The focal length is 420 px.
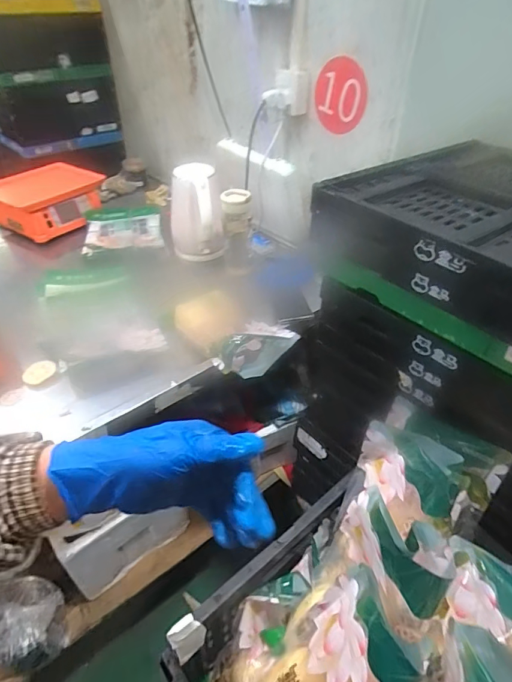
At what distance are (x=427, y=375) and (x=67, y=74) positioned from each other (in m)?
2.297

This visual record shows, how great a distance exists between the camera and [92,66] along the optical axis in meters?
2.015

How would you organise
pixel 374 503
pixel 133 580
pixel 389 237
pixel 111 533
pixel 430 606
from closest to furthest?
pixel 430 606 < pixel 374 503 < pixel 389 237 < pixel 111 533 < pixel 133 580

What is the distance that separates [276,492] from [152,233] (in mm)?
879

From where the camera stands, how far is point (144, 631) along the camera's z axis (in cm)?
117.9

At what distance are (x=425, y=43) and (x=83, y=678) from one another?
5.362 ft

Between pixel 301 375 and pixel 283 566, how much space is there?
0.658m

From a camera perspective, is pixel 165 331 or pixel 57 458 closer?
pixel 57 458

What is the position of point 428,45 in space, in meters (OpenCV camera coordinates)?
(0.321, -0.549, 0.788)

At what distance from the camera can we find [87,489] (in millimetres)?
319

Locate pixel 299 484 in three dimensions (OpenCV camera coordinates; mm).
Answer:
(94, 311, 920)

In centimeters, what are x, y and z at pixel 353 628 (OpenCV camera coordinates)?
(8.9, 26.2, 38.6)

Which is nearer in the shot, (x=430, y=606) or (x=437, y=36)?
(x=430, y=606)

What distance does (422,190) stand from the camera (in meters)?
0.574

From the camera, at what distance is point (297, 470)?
0.912 metres

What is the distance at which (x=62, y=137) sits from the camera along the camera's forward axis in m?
2.059

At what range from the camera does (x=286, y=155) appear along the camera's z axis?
1103 millimetres

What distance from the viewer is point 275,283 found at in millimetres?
1096

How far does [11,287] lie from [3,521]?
39.70 inches

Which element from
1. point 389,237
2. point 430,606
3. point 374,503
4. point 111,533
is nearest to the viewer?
point 430,606

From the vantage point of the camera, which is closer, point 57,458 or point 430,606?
point 57,458

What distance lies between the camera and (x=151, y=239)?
123.5cm
